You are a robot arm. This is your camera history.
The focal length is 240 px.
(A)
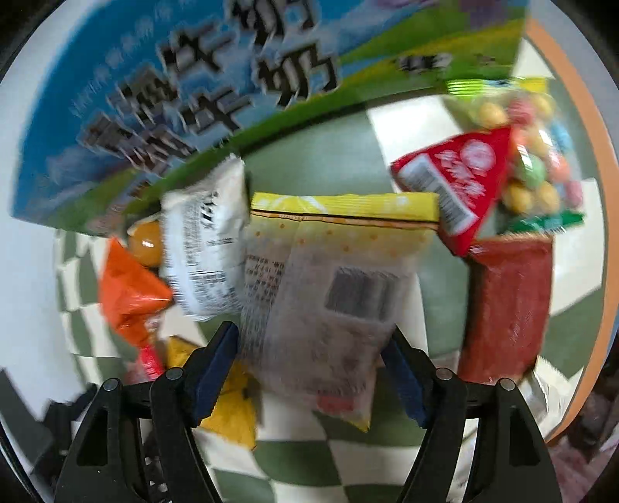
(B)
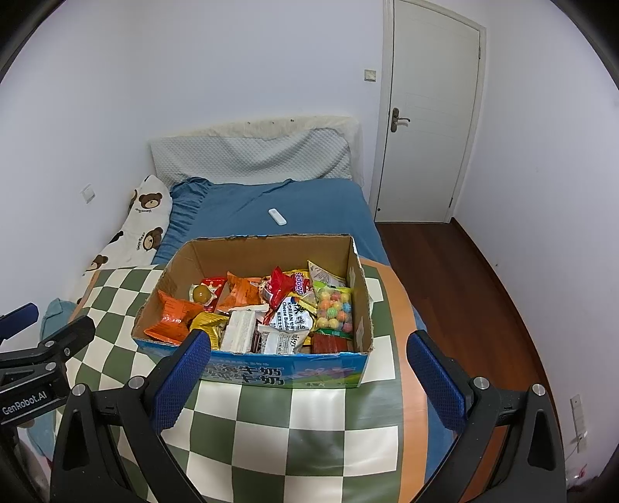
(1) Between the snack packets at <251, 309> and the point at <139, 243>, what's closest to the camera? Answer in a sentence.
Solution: In the depth comparison of the snack packets at <251, 309> and the point at <139, 243>, the closer one is the snack packets at <251, 309>.
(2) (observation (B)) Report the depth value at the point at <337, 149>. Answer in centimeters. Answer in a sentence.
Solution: From where the picture was taken, the point at <337, 149> is about 147.5cm away.
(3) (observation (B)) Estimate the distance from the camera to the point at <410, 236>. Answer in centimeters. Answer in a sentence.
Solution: The point at <410, 236> lies at roughly 190.1cm from the camera.
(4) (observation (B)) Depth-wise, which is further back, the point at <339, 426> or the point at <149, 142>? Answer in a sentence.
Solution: When the point at <339, 426> and the point at <149, 142> are compared by camera distance, the farther is the point at <149, 142>.
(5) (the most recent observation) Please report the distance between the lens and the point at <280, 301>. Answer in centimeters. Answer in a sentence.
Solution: The camera sees the point at <280, 301> at a depth of 39.0cm.
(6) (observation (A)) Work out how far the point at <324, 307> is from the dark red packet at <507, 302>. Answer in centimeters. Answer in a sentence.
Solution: The 3D distance between the point at <324, 307> and the dark red packet at <507, 302> comes to 8.9cm.
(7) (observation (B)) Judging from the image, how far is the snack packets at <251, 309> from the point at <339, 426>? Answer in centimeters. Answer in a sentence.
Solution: The actual distance between the snack packets at <251, 309> and the point at <339, 426> is close to 23.0cm.
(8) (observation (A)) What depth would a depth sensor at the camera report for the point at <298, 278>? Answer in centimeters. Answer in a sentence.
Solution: From where the picture was taken, the point at <298, 278> is about 10.8cm away.
